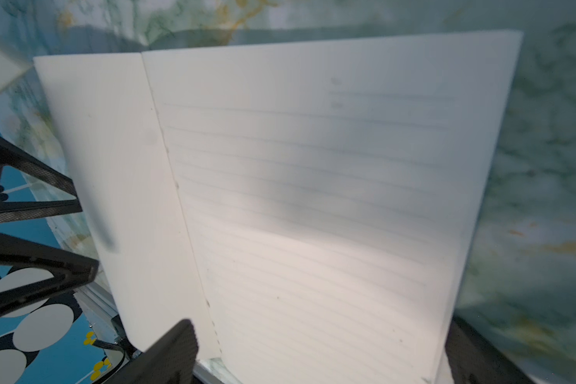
sideways offset the notebook vs gripper
Answer in cm. left by 1.3
How far in front of the tool tip does the notebook sit along the tool axis, ignoring sideways offset? Answer in cm. Digits only. 3.3
Teleop question: on the wrist feed, do I drive up or down to aim at the notebook? up
